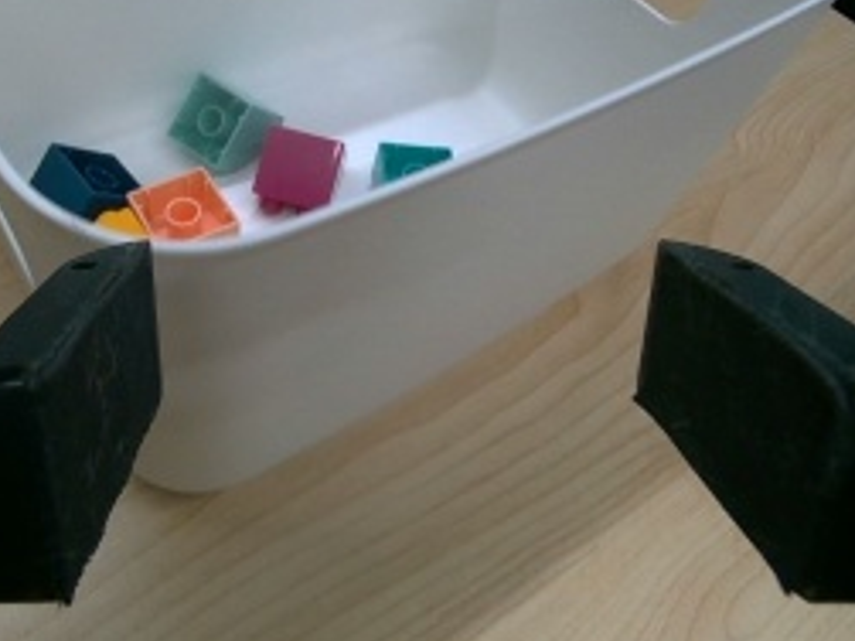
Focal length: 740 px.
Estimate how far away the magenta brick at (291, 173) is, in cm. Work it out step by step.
True span ≈ 3.0 cm
Edge pixels: (260, 166), (333, 183)
Span in the image = sqrt((333 - 260)^2 + (183 - 166)^2) = 75 px
Depth = focal length * true span / span in the image = 740 * 3.0 / 75 = 29.6 cm
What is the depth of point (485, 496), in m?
0.256
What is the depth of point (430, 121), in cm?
35.9
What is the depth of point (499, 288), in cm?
23.0
